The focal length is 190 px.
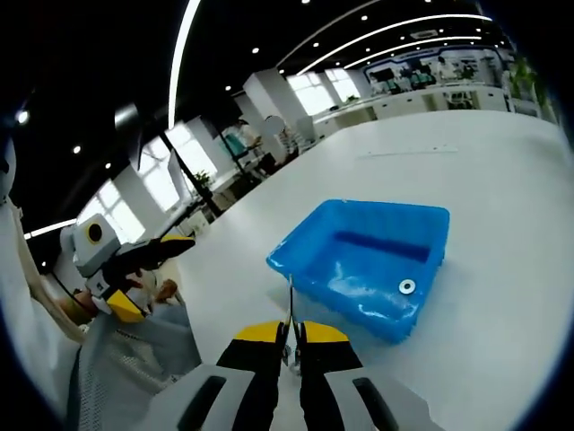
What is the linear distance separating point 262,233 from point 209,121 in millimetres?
1798

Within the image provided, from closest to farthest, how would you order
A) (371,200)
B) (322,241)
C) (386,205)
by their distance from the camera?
(386,205)
(322,241)
(371,200)

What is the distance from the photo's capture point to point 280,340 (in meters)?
0.079

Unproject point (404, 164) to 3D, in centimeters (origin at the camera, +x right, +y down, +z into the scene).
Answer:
(24.4, -13.9, 33.3)

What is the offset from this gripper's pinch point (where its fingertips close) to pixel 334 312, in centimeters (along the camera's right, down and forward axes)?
(4.1, 2.2, 5.0)

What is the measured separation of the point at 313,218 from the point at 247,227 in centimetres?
26.6

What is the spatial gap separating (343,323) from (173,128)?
4754 mm

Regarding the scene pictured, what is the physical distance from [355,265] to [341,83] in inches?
277.11

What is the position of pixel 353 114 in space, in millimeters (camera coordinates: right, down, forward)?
(1168, -2094, 2832)

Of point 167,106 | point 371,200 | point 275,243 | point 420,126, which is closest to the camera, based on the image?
point 371,200

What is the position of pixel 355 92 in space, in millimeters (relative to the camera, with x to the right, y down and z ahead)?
(2355, -4909, 5125)

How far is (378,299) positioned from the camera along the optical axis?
6.18 inches

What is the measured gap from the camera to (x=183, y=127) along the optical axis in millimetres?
3377

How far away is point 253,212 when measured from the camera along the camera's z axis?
554 millimetres

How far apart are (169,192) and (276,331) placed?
14.348 ft

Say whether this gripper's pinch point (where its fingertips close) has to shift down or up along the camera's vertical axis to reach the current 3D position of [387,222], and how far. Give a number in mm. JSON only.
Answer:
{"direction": "up", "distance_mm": 70}

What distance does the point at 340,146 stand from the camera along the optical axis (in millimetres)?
690

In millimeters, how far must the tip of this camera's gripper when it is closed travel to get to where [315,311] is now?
71

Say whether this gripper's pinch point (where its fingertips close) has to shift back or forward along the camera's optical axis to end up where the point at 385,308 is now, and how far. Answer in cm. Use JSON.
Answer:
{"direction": "forward", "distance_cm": 2.0}

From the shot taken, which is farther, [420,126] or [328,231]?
[420,126]

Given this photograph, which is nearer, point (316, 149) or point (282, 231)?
point (282, 231)

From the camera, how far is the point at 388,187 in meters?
0.299

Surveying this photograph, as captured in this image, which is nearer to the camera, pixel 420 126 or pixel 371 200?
pixel 371 200

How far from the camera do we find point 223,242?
483mm

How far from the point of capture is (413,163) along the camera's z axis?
0.318m

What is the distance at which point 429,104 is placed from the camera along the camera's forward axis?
1578 millimetres

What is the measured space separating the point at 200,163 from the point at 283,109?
2.211 metres
